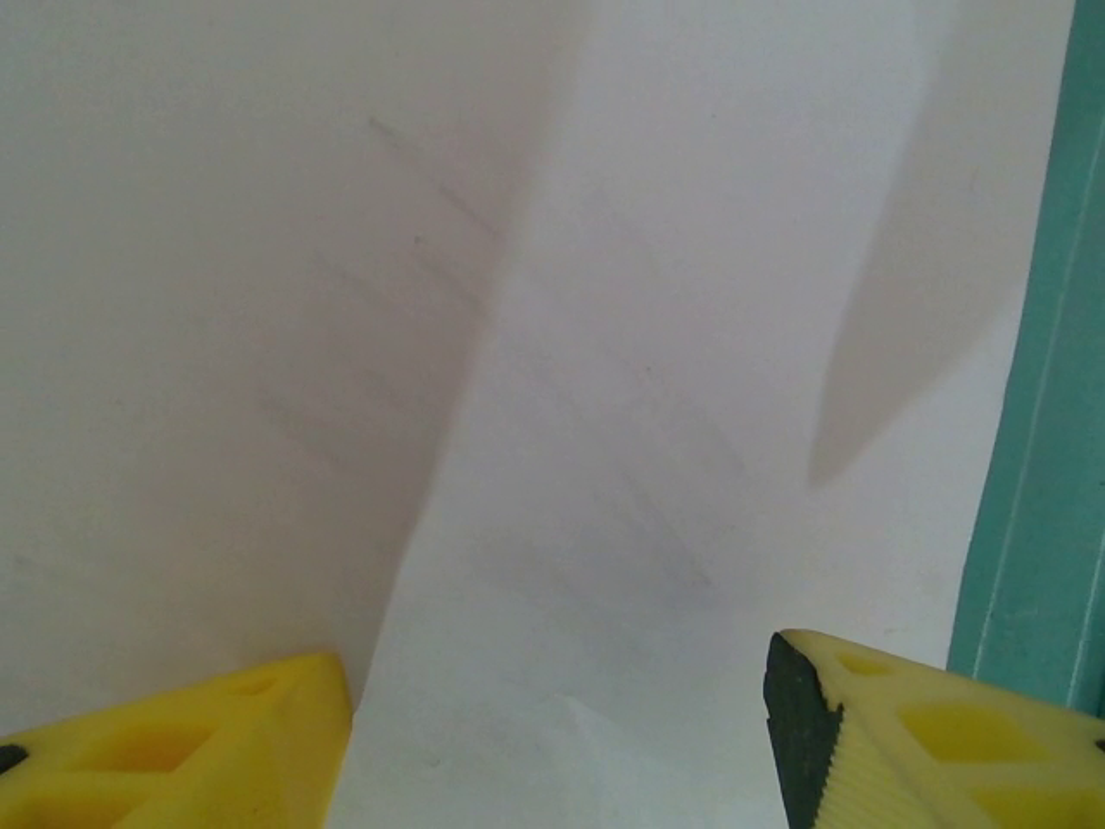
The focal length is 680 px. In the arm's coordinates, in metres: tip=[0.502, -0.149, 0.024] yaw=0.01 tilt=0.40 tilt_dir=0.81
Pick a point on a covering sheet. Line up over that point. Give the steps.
Covering sheet: at (656, 346)
Going straight down, the gripper lands at: (543, 650)
Error right in the image ≈ 0.016 m
Error up in the image ≈ 0.044 m
Image right, in the arm's axes = (cos(yaw), sin(yaw)) = (cos(0.01), sin(0.01)) = (1.000, 0.010)
Image up, in the arm's axes = (-sin(yaw), cos(yaw)) = (-0.010, 1.000)
Move = error right * image right + error up * image up = 0.016 * (1.000, 0.010) + 0.044 * (-0.010, 1.000) = (0.016, 0.044) m
Goal = tip + move = (0.502, -0.149) + (0.016, 0.044) = (0.518, -0.105) m
Distance to move = sqrt(0.016^2 + 0.044^2) = 0.047 m
Lined up before moving (within 0.02 m)? 0.047 >= 0.02, so no
